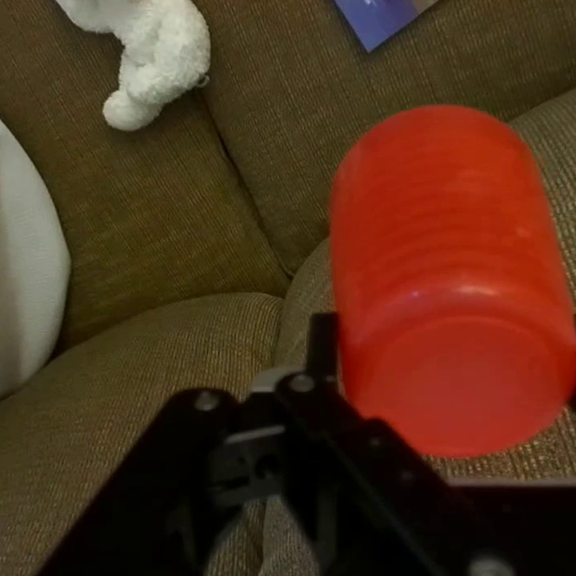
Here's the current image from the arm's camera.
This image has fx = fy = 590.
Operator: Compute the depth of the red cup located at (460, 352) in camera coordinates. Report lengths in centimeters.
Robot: approximately 13.8 cm
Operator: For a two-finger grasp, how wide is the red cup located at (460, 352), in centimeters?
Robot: approximately 5.9 cm
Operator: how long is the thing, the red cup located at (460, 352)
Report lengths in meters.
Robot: approximately 0.104 m
